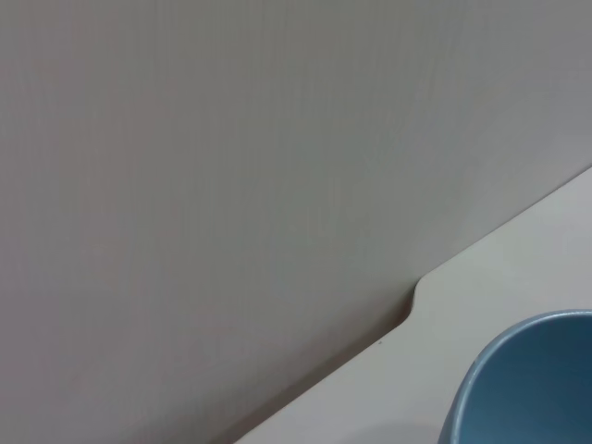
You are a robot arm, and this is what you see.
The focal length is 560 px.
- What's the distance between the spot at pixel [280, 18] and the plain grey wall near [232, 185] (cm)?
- 7.9 centimetres
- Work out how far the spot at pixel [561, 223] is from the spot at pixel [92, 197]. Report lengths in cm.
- 47.4 centimetres
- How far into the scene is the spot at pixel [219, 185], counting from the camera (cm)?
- 26.5 centimetres
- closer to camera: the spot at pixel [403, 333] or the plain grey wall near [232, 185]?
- the plain grey wall near [232, 185]
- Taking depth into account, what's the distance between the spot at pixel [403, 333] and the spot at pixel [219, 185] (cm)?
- 21.8 centimetres
